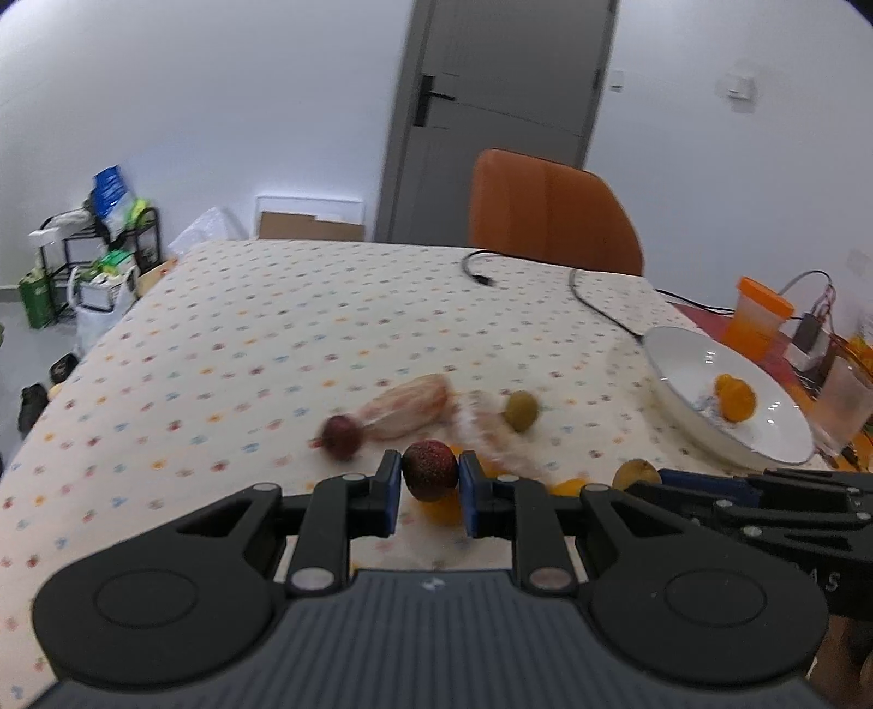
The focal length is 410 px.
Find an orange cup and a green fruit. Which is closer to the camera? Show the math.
Orange cup: at (759, 319), depth ≈ 43.5 cm
Green fruit: at (521, 410), depth ≈ 25.4 cm
Depths: 25.4 < 43.5
Answer: green fruit
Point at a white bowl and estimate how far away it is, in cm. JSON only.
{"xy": [688, 377], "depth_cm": 35.8}
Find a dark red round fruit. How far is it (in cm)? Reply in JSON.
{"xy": [430, 470], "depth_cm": 13.8}
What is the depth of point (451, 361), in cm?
31.7
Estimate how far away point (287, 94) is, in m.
1.276
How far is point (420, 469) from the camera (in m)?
0.138
